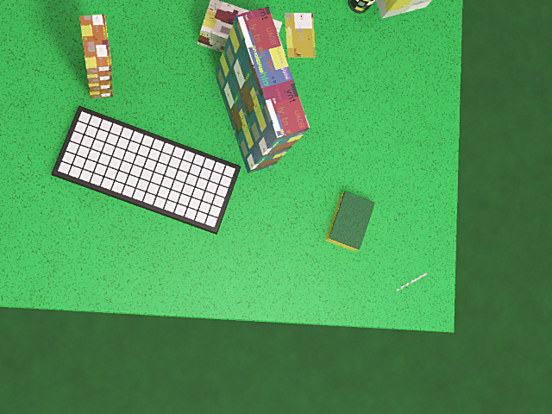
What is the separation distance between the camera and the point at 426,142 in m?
1.584

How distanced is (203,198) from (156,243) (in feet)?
0.369

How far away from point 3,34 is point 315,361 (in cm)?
115.7

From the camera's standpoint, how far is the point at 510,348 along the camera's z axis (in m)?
2.286

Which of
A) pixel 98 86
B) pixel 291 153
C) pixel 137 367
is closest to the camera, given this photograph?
pixel 98 86

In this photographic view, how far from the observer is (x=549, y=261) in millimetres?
2342

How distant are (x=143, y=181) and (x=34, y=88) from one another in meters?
0.250

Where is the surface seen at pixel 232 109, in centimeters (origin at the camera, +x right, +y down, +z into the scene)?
(-7.6, -17.0, 147.0)

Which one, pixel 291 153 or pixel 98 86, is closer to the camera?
pixel 98 86

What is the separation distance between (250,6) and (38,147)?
463 millimetres

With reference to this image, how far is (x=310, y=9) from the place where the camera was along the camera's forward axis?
157.9 centimetres

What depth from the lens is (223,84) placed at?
1477 mm

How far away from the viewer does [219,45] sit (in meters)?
1.503

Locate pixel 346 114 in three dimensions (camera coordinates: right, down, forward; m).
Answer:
(0.132, -0.174, 1.563)

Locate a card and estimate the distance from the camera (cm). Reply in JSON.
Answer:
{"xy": [300, 35], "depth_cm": 156.7}

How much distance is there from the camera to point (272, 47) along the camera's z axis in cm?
123.5

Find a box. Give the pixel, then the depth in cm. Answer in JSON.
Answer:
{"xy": [97, 55], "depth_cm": 130.2}

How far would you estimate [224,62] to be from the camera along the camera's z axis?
4.635 ft

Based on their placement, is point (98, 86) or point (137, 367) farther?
point (137, 367)

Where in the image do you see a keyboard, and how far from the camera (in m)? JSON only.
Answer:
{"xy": [146, 170], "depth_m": 1.465}
